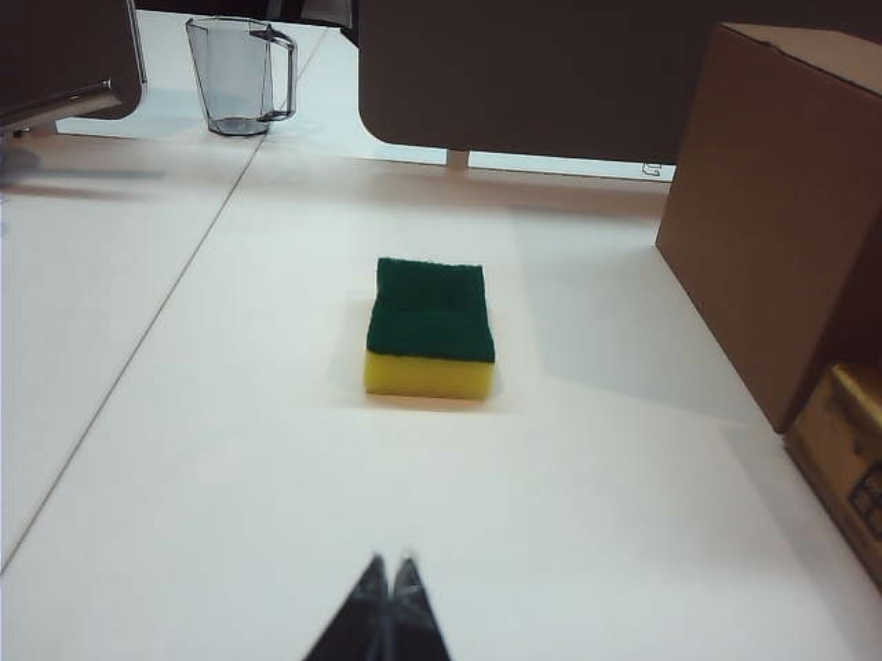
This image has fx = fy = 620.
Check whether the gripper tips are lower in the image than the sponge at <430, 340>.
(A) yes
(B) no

A

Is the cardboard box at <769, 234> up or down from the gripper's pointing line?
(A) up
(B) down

B

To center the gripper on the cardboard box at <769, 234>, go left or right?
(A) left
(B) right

B

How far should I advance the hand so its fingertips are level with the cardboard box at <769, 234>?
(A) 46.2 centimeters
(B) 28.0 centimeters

B

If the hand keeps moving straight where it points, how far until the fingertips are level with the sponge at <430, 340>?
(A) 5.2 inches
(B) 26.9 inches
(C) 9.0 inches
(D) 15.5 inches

C

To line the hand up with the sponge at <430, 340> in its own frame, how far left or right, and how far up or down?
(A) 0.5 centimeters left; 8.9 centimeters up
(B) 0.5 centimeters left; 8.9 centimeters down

B

